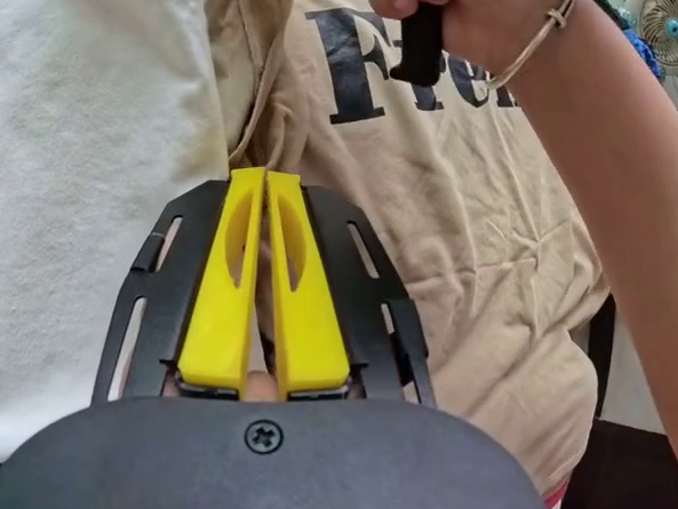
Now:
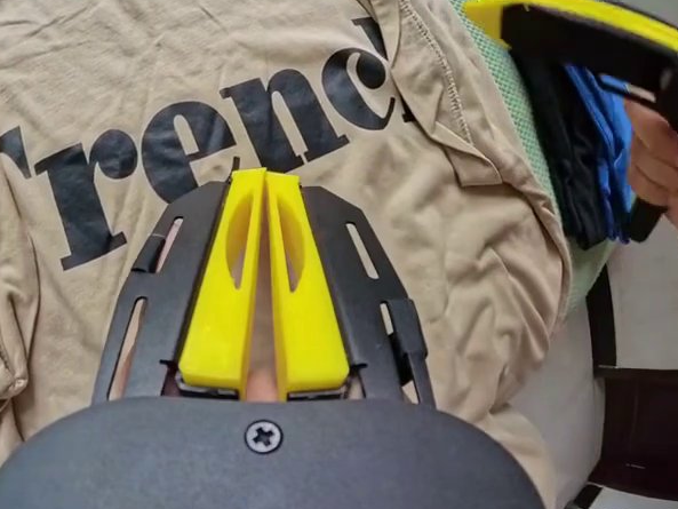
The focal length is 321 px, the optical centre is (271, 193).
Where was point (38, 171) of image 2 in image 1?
[394, 44]
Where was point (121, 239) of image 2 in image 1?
[440, 106]
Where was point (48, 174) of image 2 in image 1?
[400, 50]
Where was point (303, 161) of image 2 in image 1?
[513, 106]
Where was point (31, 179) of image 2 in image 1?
[390, 47]
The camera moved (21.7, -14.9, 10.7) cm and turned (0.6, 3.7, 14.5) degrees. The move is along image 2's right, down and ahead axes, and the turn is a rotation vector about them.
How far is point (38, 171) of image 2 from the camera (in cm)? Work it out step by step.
Match in image 1: (394, 44)
Lens distortion: too large to triangulate
Estimated depth: about 18.1 cm
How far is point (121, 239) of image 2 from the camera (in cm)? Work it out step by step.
Match in image 1: (440, 106)
Lens distortion: too large to triangulate
Estimated depth: about 19.0 cm
